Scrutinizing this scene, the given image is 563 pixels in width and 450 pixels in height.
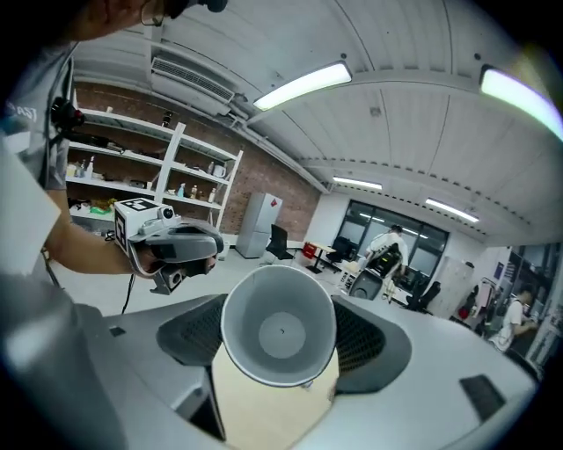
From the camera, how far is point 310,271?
12.057 feet

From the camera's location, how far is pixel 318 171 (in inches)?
165.37

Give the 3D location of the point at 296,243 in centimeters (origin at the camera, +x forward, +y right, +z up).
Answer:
(542.1, 81.2, -49.5)

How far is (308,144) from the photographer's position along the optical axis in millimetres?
2726

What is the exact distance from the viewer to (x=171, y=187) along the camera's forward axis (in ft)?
6.349

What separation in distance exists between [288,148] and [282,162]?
1.459 ft

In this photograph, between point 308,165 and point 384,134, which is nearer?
point 384,134

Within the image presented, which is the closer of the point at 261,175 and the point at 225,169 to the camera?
the point at 225,169

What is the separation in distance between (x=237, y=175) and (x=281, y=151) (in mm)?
1163

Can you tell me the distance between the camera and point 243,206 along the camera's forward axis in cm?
317.6

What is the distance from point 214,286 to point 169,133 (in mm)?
2236

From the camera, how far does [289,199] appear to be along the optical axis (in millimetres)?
4213

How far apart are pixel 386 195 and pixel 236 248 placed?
4.947 metres

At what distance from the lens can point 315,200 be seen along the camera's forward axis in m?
5.274

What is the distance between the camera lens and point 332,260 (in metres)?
4.395

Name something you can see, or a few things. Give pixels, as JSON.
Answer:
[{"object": "cup", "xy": [280, 326]}]

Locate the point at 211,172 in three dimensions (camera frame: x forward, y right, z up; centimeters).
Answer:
(206.5, -114.3, 102.1)
